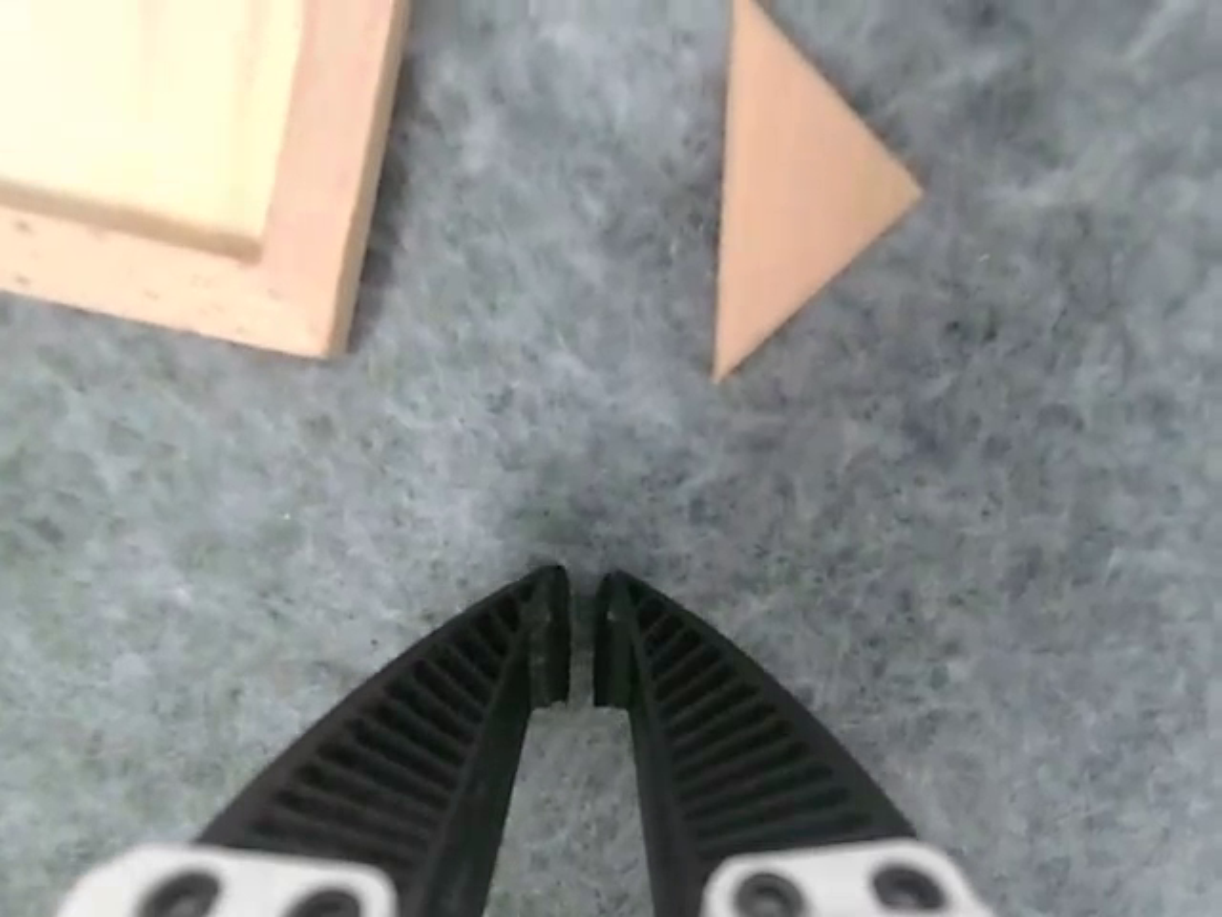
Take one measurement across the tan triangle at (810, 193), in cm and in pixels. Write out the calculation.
Real size ≈ 2.4 cm
Opposite edges: (723, 189), (917, 199)
Apparent size = √((917 - 723)² + (199 - 189)²) = 194 px
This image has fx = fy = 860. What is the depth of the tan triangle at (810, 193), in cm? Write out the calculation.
Distance from the camera = focal length × real size / apparent size = 860 × 2.4 / 194 = 10.6 cm
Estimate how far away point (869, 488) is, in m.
0.125
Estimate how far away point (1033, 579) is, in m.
0.130
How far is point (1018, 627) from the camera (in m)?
0.131
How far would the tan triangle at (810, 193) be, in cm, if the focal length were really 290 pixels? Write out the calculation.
Distance from the camera = focal length × real size / apparent size = 290 × 2.4 / 194 = 3.6 cm
